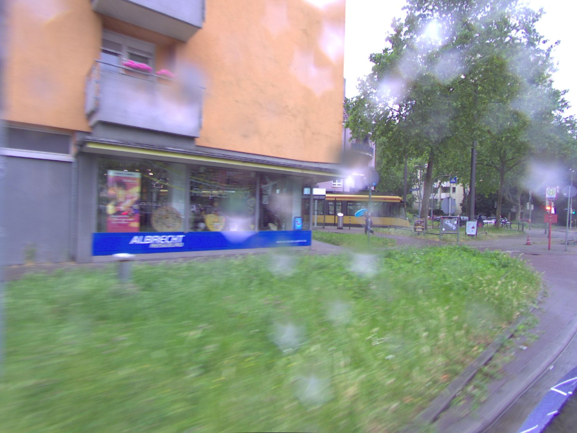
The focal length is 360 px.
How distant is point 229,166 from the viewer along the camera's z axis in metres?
10.7

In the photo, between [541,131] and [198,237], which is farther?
[541,131]

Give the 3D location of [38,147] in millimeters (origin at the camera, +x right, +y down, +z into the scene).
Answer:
(-5907, -1563, 8204)

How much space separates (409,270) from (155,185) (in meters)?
6.96

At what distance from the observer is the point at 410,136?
22503 millimetres

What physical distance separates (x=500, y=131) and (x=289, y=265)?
1300 inches

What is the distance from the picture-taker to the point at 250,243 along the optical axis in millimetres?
11353

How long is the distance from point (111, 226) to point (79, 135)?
229cm

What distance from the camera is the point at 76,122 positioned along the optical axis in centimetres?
833

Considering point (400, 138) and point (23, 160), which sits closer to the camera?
point (23, 160)

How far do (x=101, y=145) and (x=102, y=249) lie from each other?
8.19 ft

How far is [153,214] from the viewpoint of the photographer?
31.9 ft

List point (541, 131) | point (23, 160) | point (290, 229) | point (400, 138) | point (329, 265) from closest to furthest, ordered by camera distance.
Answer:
point (329, 265)
point (23, 160)
point (290, 229)
point (400, 138)
point (541, 131)

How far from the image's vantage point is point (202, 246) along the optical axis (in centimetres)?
1032

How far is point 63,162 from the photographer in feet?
27.1

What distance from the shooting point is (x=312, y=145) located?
1304 centimetres

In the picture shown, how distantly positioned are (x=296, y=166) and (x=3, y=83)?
363 inches

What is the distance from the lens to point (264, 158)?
1188 centimetres

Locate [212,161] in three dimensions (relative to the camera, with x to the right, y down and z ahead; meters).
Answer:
(-2.12, -1.46, 9.82)

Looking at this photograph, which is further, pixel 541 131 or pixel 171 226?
pixel 541 131

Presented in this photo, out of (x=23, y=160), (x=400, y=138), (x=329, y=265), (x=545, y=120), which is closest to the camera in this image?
(x=329, y=265)

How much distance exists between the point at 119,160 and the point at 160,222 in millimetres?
1918

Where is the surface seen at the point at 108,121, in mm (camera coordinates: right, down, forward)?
(-4065, -2063, 7915)
